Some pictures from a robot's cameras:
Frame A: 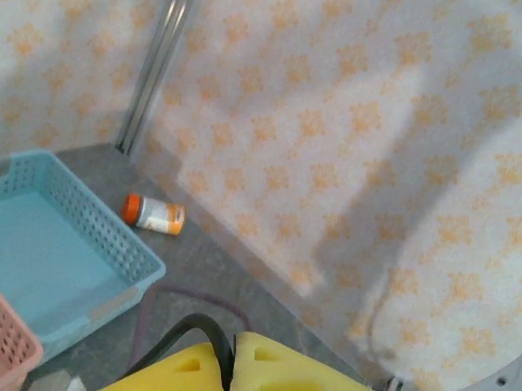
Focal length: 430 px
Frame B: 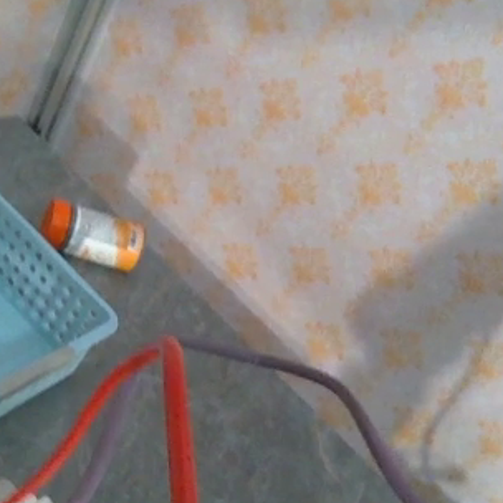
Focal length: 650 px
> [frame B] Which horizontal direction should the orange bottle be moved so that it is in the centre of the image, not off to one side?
Right
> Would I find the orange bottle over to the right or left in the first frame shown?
Left
